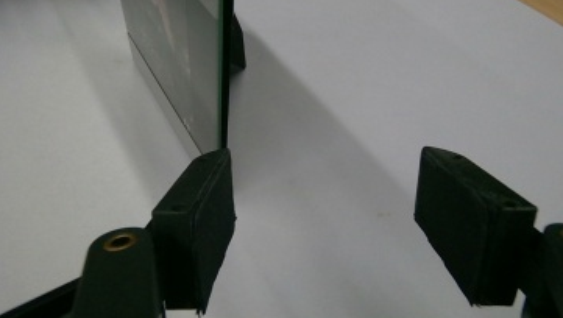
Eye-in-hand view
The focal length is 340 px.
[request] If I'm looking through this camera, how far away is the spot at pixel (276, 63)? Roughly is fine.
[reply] 0.28 meters
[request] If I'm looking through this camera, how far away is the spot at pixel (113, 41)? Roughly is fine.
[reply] 0.30 meters
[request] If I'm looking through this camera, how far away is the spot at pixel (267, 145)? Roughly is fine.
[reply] 0.24 meters
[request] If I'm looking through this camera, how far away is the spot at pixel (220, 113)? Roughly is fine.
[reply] 0.17 meters
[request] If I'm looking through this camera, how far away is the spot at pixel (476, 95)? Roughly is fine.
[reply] 0.25 meters
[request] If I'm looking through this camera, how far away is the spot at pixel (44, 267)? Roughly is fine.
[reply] 0.20 meters
